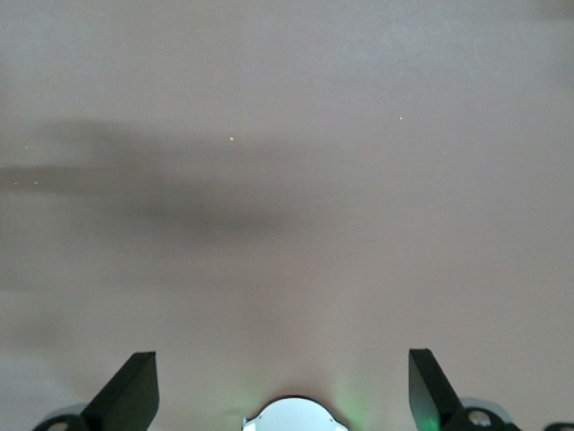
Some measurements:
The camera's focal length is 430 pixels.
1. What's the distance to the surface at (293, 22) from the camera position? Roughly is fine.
57 cm
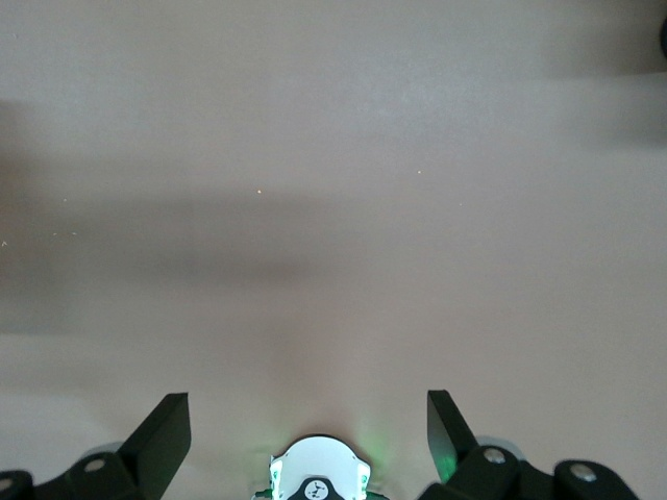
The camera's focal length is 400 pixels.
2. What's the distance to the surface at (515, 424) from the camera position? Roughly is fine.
73 cm
